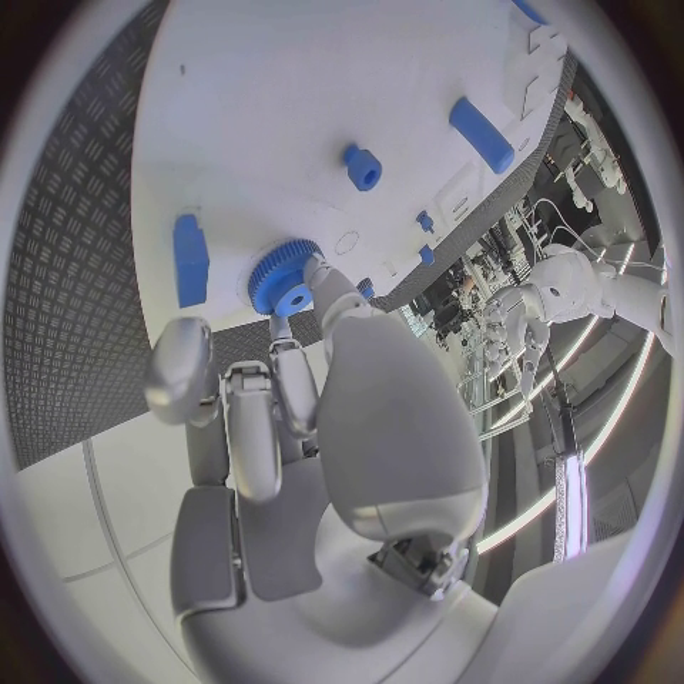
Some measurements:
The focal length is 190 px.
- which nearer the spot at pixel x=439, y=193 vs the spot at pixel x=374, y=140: The spot at pixel x=374, y=140
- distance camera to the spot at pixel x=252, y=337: 20.3 cm
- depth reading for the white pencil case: Not in this picture
